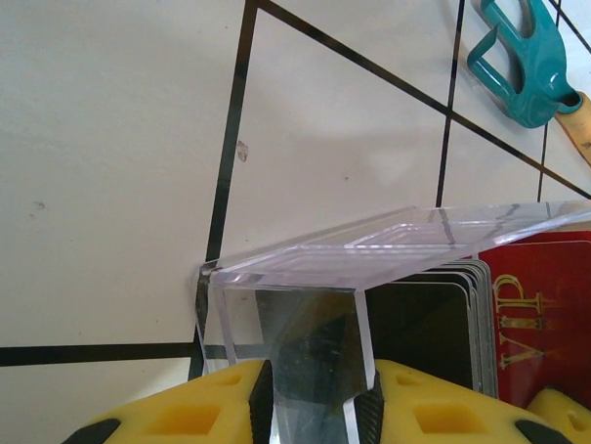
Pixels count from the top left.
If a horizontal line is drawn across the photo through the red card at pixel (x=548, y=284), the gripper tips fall below it.
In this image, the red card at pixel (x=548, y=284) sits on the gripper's right.
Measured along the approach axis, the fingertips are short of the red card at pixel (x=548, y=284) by 1.6 cm.
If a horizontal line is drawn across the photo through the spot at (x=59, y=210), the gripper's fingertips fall below it.
